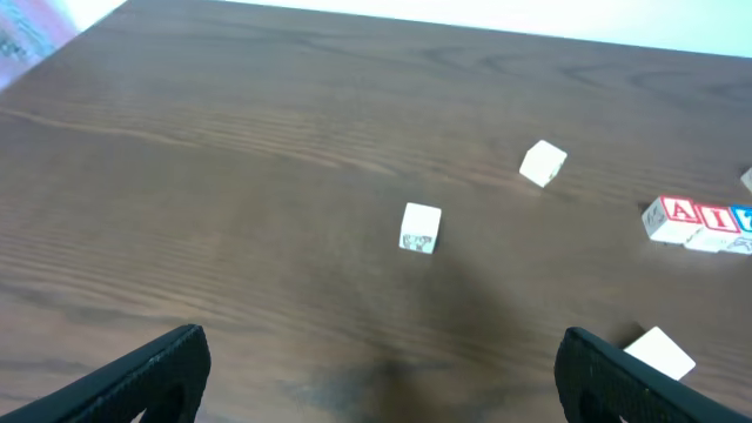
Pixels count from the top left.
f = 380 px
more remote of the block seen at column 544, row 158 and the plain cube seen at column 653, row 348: block
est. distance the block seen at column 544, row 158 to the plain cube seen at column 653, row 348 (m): 0.19
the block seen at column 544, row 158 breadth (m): 0.04
